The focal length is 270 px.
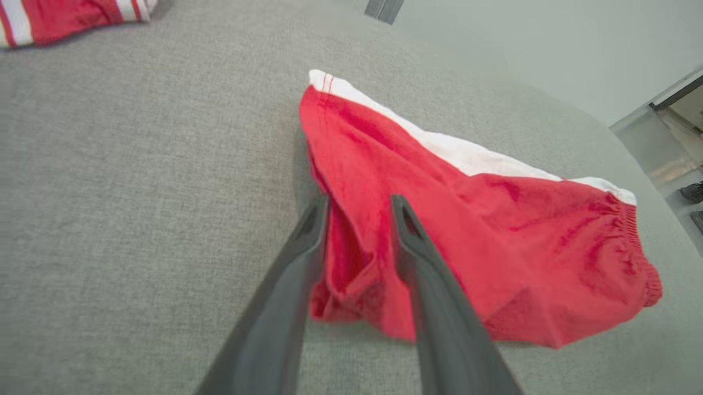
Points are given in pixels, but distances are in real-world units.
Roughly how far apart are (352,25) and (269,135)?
0.205m

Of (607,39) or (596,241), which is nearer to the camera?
(596,241)

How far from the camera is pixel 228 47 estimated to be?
0.677 ft

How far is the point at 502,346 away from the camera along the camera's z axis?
0.175 metres

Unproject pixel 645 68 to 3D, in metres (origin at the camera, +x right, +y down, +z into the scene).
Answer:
(0.906, -0.368, 0.772)

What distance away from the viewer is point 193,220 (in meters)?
0.136

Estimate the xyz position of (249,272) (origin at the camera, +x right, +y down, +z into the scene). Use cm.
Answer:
(-5.2, 4.4, 13.6)

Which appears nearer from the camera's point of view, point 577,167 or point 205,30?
point 205,30

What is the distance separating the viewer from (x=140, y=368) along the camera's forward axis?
106 millimetres

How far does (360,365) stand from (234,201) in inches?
4.37

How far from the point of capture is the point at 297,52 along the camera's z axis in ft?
0.768

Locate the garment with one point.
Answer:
[495, 230]

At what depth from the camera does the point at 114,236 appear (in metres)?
0.121

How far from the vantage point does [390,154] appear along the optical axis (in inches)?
6.81

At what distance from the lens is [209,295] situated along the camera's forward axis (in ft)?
0.411

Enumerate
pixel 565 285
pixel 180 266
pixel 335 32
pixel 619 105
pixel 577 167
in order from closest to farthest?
pixel 180 266, pixel 565 285, pixel 335 32, pixel 577 167, pixel 619 105

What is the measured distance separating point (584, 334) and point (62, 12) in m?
0.407

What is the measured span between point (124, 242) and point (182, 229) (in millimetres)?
24
